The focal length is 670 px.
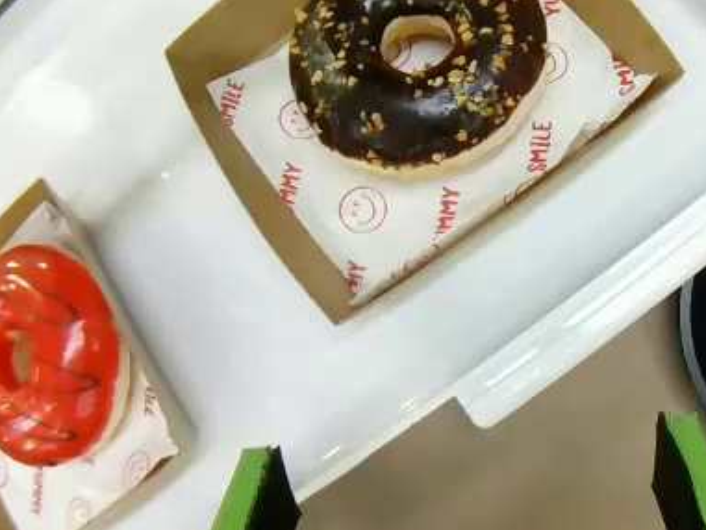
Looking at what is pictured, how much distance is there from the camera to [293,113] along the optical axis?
25.5 cm

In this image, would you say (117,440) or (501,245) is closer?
(501,245)

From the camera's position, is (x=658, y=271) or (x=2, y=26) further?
(x=2, y=26)

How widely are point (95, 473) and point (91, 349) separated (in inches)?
2.52

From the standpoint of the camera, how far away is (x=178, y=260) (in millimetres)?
268

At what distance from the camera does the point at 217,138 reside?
24.4cm

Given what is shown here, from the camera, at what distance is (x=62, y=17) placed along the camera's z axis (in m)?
0.30

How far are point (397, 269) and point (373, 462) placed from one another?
0.240 ft

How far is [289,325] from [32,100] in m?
0.18

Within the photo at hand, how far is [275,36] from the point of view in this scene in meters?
0.25

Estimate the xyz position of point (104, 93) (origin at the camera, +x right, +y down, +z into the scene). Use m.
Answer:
(-0.116, -0.077, 0.289)

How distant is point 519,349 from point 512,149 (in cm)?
6.9

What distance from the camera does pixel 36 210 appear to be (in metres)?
0.27

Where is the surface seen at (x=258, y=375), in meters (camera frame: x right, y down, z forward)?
(-0.036, 0.042, 0.253)

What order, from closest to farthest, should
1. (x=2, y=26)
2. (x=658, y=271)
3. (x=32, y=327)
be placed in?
(x=658, y=271), (x=32, y=327), (x=2, y=26)

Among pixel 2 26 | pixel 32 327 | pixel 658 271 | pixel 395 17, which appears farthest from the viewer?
pixel 2 26

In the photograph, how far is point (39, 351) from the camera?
24.2 centimetres

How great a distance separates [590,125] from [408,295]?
8.7cm

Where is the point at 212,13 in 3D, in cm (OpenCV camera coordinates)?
(-5.5, -9.5, 24.1)

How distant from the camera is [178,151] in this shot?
0.896ft

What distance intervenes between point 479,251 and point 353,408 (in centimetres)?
7.2

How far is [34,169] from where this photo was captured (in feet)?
0.98

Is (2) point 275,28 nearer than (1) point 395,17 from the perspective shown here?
No
